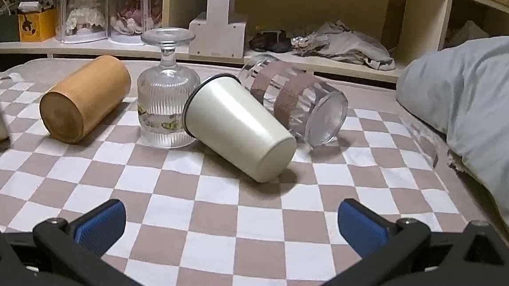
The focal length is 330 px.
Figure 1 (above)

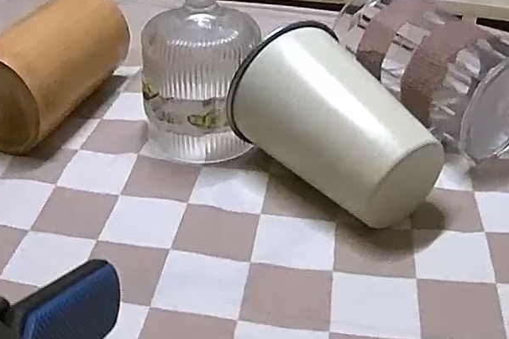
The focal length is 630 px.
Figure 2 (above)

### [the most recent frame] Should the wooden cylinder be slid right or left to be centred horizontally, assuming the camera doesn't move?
Right.

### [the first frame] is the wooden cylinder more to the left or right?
Left.

